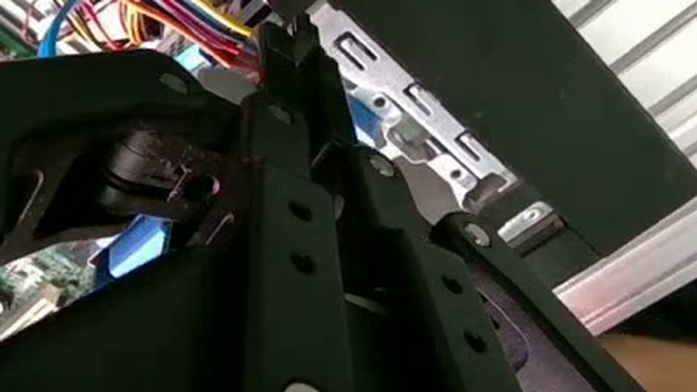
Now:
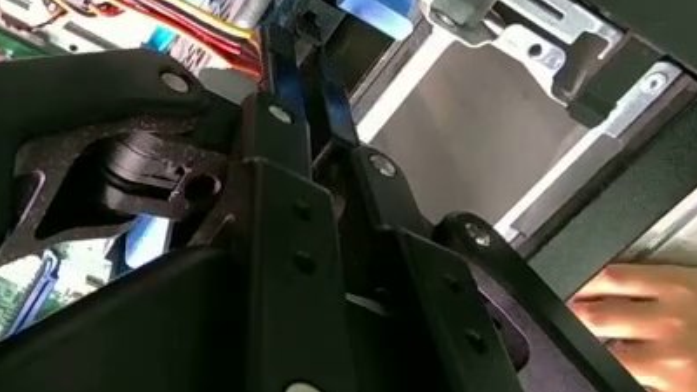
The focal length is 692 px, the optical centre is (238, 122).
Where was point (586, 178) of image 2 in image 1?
hidden
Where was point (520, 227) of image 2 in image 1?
hidden
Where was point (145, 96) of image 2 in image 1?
on the gripper
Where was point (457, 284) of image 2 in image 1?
on the gripper
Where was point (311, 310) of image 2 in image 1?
on the gripper
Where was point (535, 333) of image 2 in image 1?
on the gripper
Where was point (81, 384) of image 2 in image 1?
on the gripper
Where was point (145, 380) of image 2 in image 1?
on the gripper
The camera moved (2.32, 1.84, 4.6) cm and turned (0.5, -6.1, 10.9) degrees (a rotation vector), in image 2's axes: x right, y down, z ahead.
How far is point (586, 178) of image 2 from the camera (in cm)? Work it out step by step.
In image 1: hidden, so can't triangulate
Estimated depth ≈ 15.9 cm
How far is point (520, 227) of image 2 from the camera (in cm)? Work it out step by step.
In image 1: hidden, so can't triangulate
Estimated depth ≈ 16.7 cm
